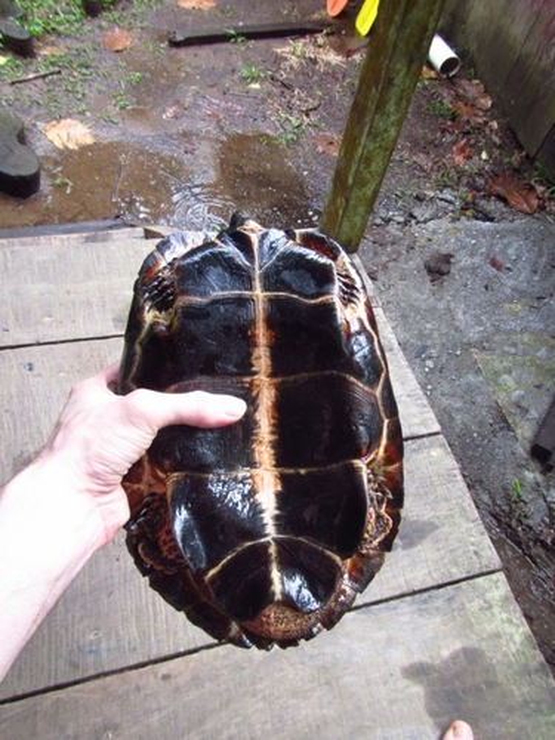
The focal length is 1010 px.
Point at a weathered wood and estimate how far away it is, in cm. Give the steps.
Pixel: (246, 33)
Endpoints: (169, 39), (329, 24)
Size in the image = sqrt((329 - 169)^2 + (39 - 24)^2) = 161 px
Real size ≈ 44.6 cm
Depth = focal length * real size / size in the image = 1010 * 44.6 / 161 = 279.8 cm
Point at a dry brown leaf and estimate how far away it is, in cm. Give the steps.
Pixel: (68, 133)
Endpoints: (43, 129), (93, 138)
Size in the image = sqrt((93 - 43)^2 + (138 - 129)^2) = 51 px
Real size ≈ 12.1 cm
Depth = focal length * real size / size in the image = 1010 * 12.1 / 51 = 239.6 cm
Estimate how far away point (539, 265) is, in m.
2.299
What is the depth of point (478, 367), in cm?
207.3
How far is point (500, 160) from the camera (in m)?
2.551
